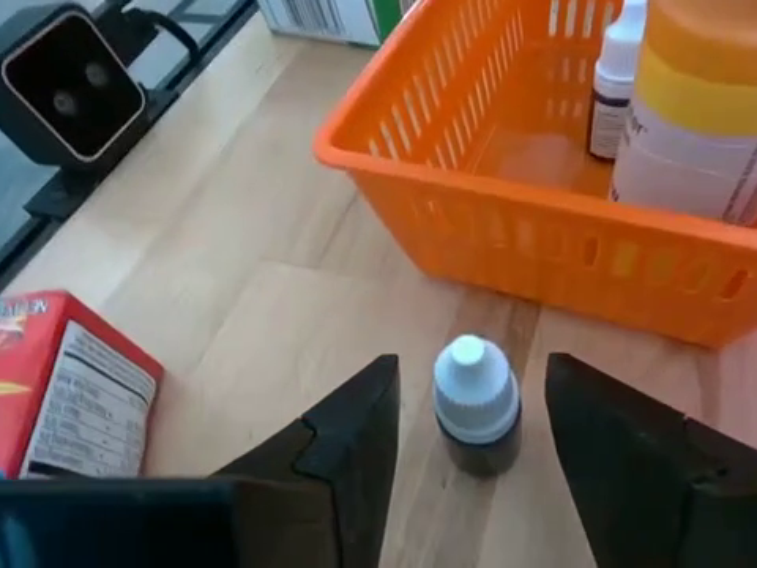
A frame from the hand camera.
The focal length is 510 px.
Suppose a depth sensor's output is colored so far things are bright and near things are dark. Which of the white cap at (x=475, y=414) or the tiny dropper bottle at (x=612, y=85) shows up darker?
the white cap
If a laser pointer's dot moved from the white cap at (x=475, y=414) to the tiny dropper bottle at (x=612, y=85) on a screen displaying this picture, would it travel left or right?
right
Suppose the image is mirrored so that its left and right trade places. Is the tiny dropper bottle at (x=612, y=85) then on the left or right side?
left
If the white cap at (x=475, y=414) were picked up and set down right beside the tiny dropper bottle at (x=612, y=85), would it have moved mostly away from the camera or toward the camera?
away from the camera
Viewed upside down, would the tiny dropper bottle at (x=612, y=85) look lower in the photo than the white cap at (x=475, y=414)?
yes
